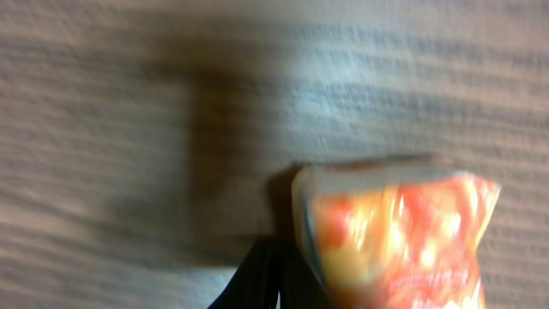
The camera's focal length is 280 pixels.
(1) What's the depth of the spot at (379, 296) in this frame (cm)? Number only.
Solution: 7.7
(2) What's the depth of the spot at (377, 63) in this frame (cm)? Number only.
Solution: 9.1
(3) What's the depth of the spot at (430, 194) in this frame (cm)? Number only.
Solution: 7.9
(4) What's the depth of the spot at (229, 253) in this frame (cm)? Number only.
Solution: 9.8
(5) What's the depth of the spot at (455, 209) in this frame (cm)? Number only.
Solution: 7.9
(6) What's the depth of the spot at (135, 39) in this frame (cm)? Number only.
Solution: 8.4
